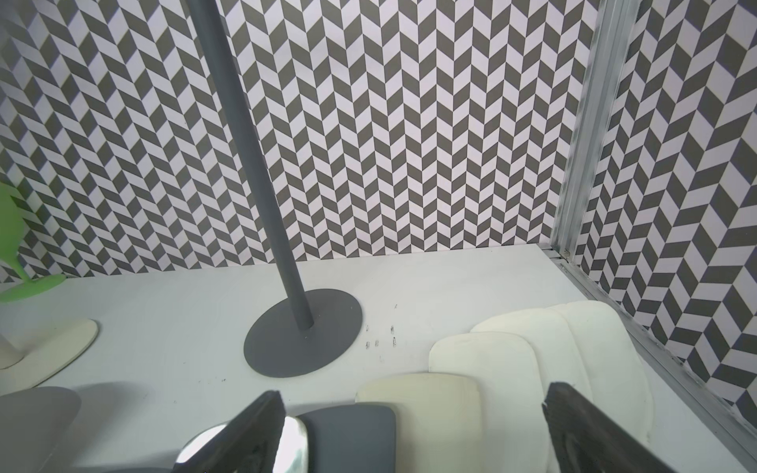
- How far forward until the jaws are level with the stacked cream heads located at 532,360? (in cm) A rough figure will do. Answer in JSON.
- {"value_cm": 12}
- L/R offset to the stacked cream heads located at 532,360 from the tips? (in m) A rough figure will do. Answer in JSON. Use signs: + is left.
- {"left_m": -0.13}
